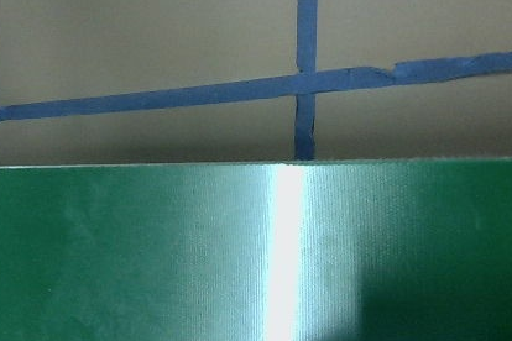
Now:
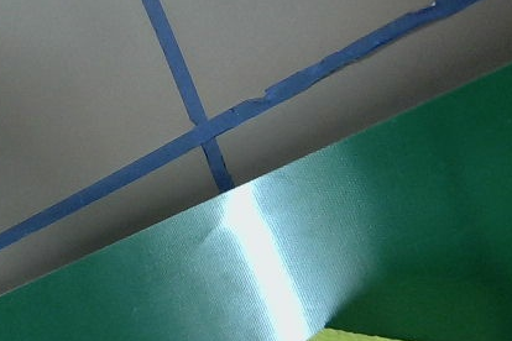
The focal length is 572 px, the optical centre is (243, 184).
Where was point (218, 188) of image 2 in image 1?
[294, 152]
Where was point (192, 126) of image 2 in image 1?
[295, 71]
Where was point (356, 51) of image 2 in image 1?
out of view
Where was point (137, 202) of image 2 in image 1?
[202, 128]
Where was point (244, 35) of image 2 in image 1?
out of view
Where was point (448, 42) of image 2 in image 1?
out of view
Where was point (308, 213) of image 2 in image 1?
[407, 226]
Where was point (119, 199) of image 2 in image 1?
[183, 117]
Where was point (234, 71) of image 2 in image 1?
[369, 28]
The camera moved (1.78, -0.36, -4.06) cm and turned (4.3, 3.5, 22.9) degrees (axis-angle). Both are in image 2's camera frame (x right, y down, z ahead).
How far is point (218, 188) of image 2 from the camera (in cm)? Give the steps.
Same point in image 1: (294, 152)
Lens distortion: small
With the camera's turn undone = (294, 152) rotated by (-4.3, -3.5, -22.9) degrees = (252, 184)
Shift in x = 252 - 218 = 34 px
Pixels from centre = 252 - 243 = 9 px
Depth = (focal length * move right - pixels from centre * move ahead) / shift = (572 * 1.78 - 9 * (-4.06)) / 34 = (1018.16 - (-36.54)) / 34 = 1054.7 / 34 = 31.0 cm
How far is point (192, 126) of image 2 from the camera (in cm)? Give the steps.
Same point in image 1: (295, 71)
Lens distortion: small
With the camera's turn undone = (295, 71) rotated by (-4.3, -3.5, -22.9) degrees = (221, 110)
Shift in x = 221 - 192 = 29 px
Pixels from centre = 221 - 243 = -22 px
Depth = (focal length * move right - pixels from centre * move ahead) / shift = (572 * 1.78 - (-22) * (-4.06)) / 29 = (1018.16 - 89.32) / 29 = 928.84 / 29 = 32.0 cm
